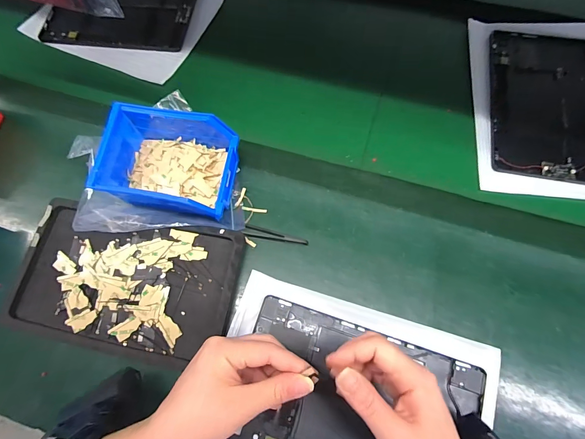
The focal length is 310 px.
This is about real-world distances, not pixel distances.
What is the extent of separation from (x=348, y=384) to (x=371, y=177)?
0.262m

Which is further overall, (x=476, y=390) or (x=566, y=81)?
(x=566, y=81)

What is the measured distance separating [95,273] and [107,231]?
0.165ft

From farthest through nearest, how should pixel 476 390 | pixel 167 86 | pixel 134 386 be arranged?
pixel 167 86 → pixel 476 390 → pixel 134 386

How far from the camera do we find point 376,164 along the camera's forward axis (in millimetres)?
424

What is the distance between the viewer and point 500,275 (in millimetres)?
369

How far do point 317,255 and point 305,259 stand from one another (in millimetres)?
15

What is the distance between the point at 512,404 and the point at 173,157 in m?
0.452

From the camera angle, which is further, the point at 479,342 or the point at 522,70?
the point at 522,70

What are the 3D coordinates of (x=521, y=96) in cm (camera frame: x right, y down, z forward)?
(31.5, -16.9, 47.1)

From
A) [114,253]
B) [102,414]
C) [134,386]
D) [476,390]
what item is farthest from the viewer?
[114,253]

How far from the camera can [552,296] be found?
0.363 metres

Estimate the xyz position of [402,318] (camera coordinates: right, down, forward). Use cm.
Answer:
(11.9, 10.9, 34.9)

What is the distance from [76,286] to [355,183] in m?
0.356

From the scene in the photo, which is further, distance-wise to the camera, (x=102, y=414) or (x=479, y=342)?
(x=479, y=342)

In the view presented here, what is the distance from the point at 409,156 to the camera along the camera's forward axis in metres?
0.437

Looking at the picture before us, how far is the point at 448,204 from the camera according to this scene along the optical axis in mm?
401

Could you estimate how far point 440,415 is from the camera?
0.214 metres

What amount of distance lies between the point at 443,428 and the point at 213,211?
273 mm

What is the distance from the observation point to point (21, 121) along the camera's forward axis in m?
0.465

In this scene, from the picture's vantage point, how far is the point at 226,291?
1.088ft

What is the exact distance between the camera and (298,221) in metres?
0.383

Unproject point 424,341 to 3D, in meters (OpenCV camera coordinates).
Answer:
(0.138, 0.131, 0.338)
